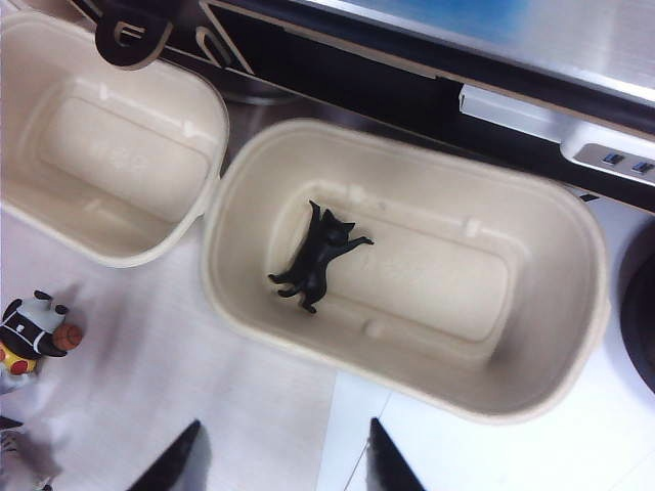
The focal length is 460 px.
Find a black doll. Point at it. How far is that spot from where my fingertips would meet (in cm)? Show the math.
Where the fingertips would meet: at (289, 425), depth ≈ 9.6 cm
Black doll: at (314, 259), depth ≈ 26.1 cm
Forward = object depth - fingertip depth = 26.1 - 9.6 = 16.5 cm
Right of the fingertips ≈ -0.2 cm
Down from the fingertips ≈ -2.9 cm
Total distance = √(forward² + right² + down²) = √(16.5² + (-0.2)² + (-2.9)²) = 16.8 cm
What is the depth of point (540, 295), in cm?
24.1
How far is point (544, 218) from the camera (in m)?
0.229
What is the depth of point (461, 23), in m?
0.160
